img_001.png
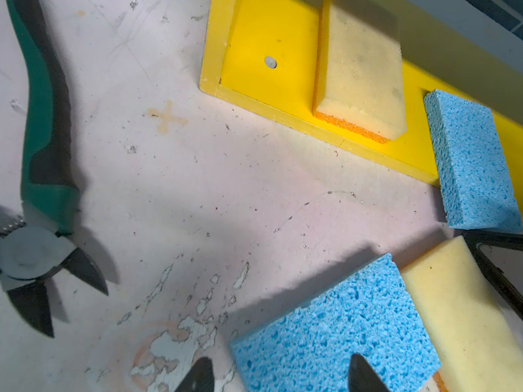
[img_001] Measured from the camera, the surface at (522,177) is 26 cm away.
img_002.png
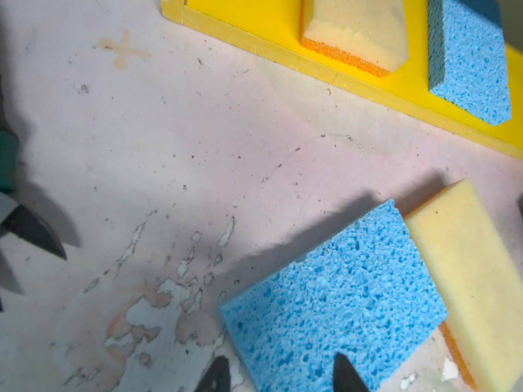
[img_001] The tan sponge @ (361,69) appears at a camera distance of 20 cm.
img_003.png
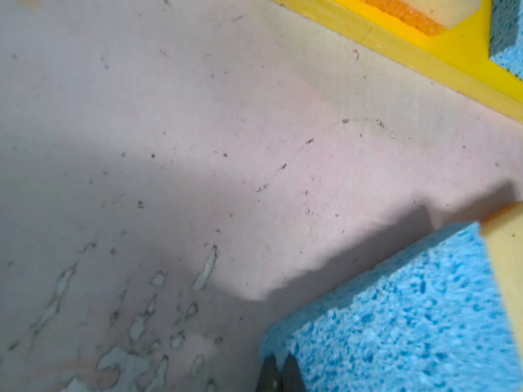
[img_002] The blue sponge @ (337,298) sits 13 cm from the camera.
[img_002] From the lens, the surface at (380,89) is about 19 cm away.
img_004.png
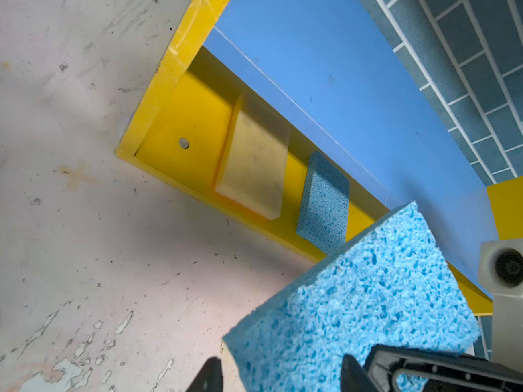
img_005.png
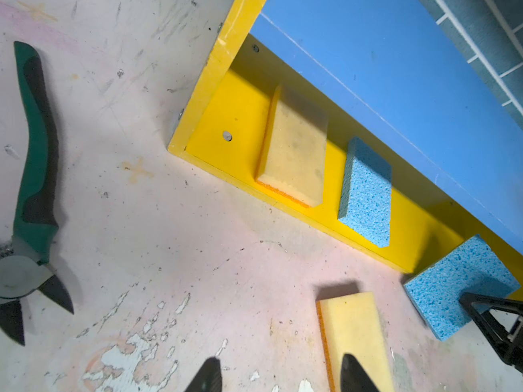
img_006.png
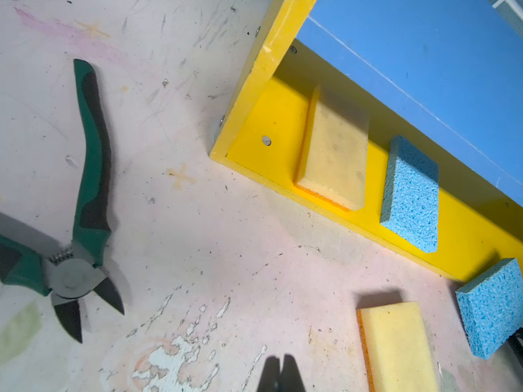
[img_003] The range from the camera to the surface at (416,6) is 12 cm.
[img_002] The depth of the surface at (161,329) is 12 cm.
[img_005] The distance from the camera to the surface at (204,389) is 8 cm.
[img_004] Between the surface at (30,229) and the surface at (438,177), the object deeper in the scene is the surface at (438,177).
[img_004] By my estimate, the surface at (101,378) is 18 cm from the camera.
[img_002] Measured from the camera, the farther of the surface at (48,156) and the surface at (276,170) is the surface at (276,170).
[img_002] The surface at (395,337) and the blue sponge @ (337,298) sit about 4 cm from each other.
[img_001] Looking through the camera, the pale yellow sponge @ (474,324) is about 18 cm away.
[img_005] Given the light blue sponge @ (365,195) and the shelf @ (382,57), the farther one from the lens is the light blue sponge.
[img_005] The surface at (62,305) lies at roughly 17 cm from the camera.
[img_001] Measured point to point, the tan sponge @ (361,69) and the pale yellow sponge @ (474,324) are 19 cm apart.
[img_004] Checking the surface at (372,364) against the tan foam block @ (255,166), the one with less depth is the surface at (372,364).
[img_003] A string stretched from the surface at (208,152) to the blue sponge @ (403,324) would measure 10 cm.
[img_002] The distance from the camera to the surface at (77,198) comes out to 13 cm.
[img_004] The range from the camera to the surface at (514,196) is 41 cm.
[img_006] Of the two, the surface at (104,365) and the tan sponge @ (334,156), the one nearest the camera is the surface at (104,365).
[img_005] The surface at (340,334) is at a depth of 25 cm.
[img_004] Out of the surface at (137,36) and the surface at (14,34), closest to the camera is the surface at (14,34).
